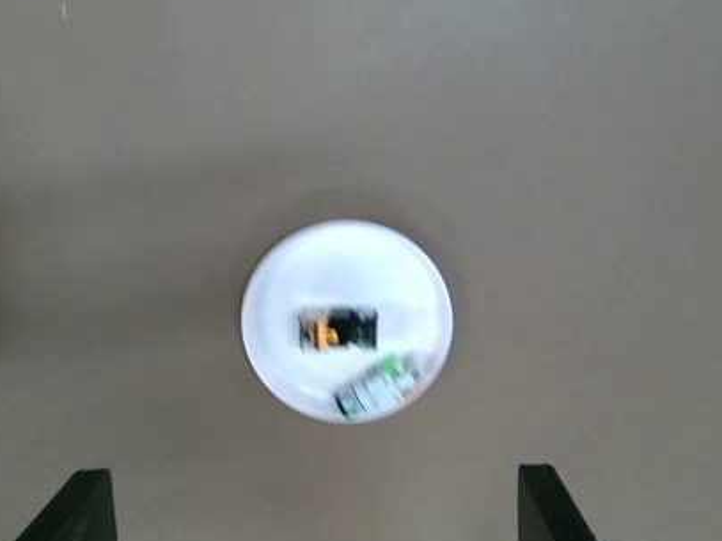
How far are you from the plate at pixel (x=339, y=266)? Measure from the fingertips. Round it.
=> 17 inches
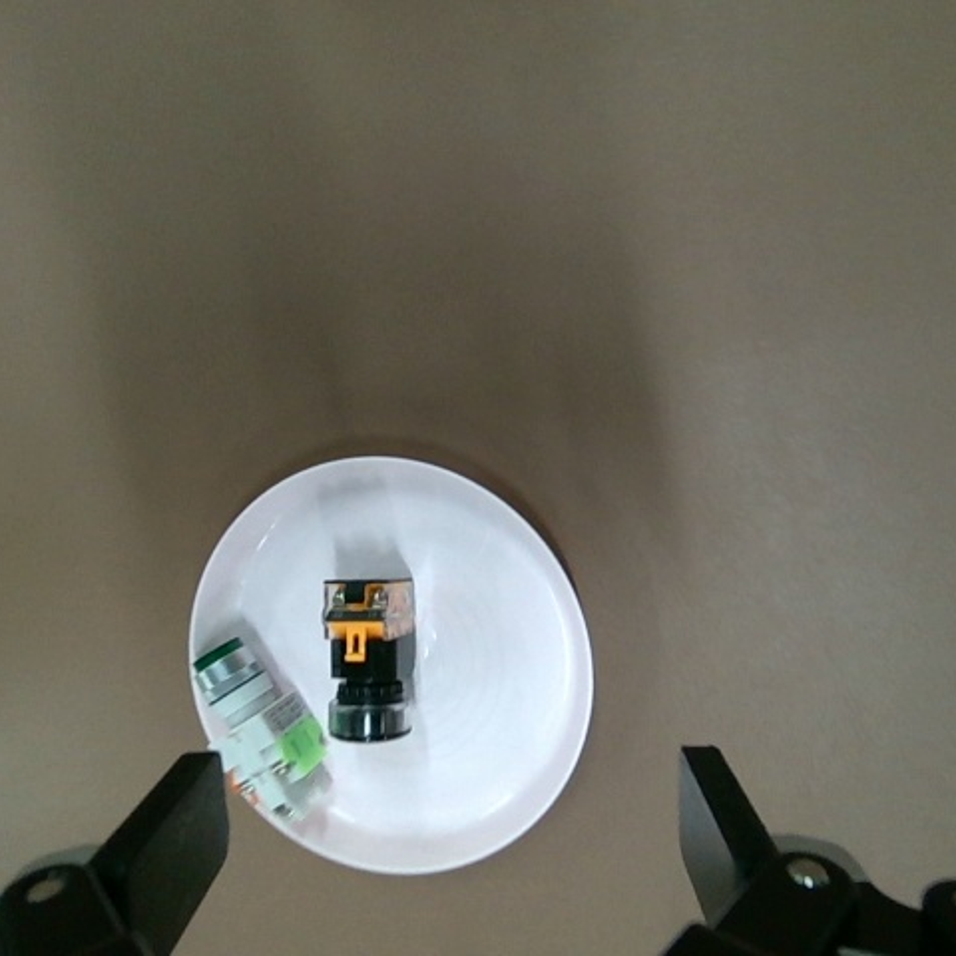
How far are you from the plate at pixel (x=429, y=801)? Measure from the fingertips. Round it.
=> 8 inches
